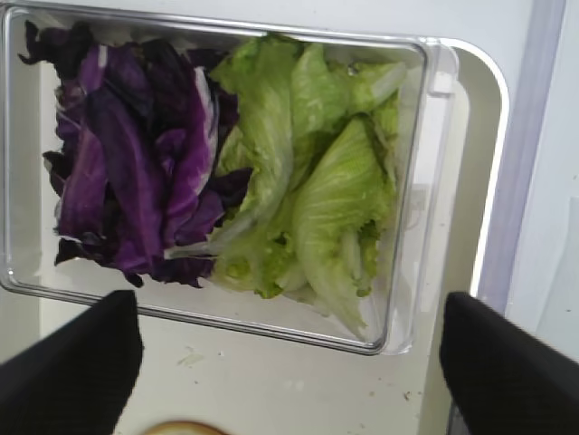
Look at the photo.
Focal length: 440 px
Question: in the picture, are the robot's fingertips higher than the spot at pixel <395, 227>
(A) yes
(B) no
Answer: (B)

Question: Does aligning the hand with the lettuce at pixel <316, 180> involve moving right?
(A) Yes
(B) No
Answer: (A)

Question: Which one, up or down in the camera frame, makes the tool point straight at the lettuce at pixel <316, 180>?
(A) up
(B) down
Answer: (A)

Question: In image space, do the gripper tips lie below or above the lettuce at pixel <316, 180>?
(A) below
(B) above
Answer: (A)

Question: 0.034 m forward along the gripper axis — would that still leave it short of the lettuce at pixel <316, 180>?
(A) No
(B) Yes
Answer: (B)

